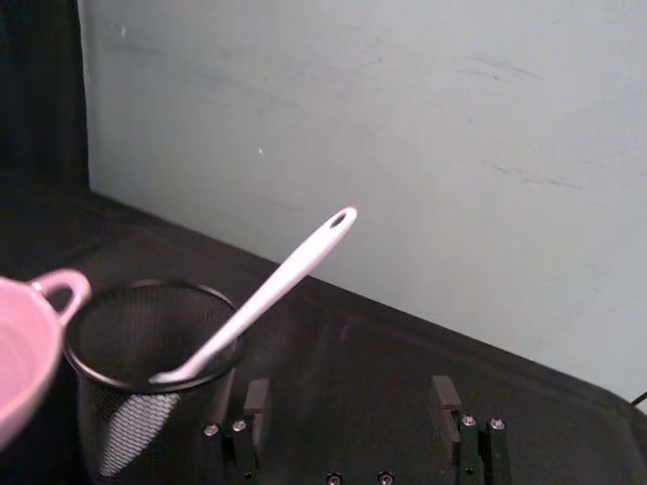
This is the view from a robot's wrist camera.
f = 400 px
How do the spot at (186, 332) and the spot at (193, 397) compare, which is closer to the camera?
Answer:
spot at (193, 397)
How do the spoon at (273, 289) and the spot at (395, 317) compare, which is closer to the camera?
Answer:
spoon at (273, 289)
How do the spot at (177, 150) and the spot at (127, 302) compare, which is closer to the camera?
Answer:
spot at (127, 302)
